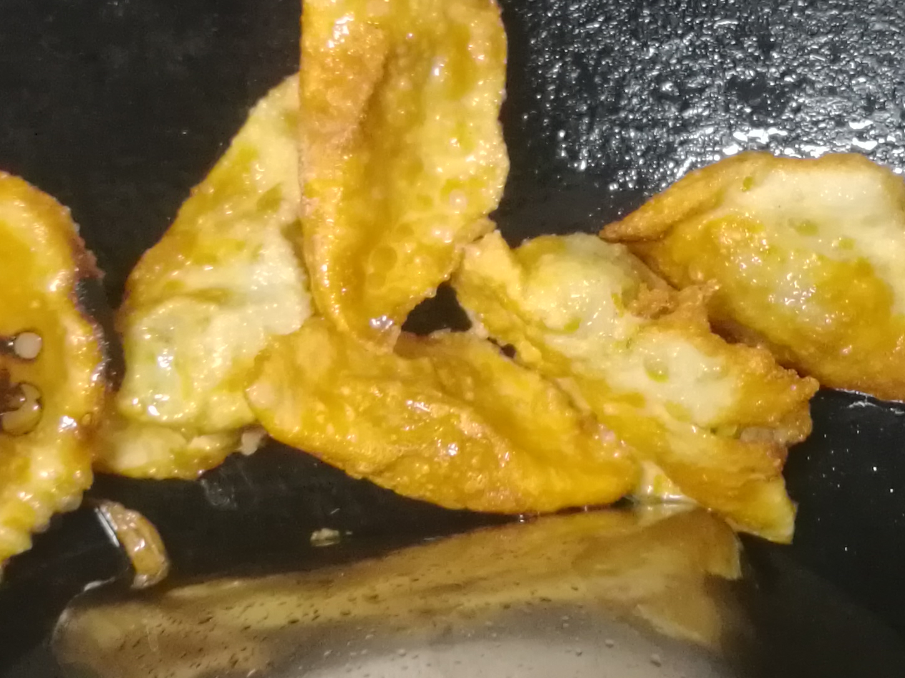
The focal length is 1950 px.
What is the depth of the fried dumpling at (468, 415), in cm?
32.8
